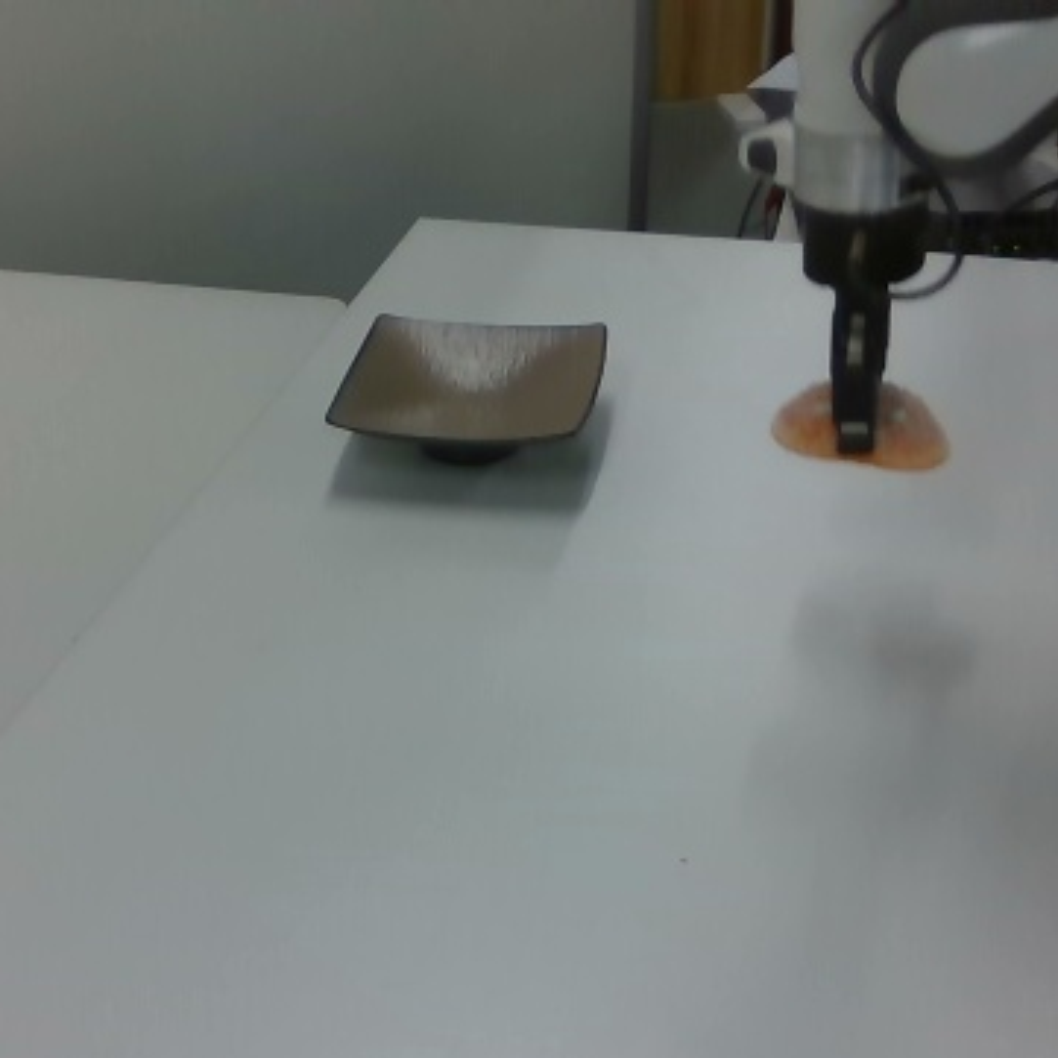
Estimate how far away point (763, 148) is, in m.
1.136
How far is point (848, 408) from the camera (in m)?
1.164
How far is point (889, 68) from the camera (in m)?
0.949
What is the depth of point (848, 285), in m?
1.119
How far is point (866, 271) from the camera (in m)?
1.110
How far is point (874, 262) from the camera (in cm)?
110.6
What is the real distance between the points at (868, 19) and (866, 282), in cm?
16.3
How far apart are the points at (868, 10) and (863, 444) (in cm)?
29.0
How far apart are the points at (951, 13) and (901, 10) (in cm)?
9.8
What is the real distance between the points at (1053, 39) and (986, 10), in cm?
3.7
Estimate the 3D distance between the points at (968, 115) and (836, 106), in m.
0.138
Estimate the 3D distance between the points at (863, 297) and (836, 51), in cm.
15.6
